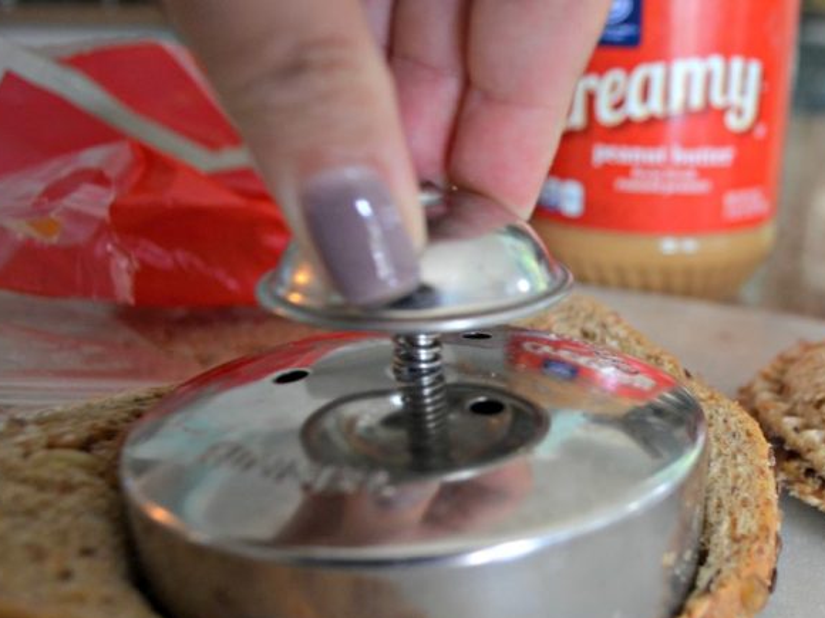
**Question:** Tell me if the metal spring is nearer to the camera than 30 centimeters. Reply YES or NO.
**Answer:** YES.

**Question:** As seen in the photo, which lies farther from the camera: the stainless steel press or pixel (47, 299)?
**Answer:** Pixel (47, 299).

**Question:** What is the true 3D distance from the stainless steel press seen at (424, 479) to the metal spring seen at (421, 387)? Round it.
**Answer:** 2 centimeters.

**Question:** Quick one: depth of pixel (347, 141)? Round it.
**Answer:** 17 centimeters.

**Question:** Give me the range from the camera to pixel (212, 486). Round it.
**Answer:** 19 centimeters.

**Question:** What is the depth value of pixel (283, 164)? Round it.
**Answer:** 17 centimeters.

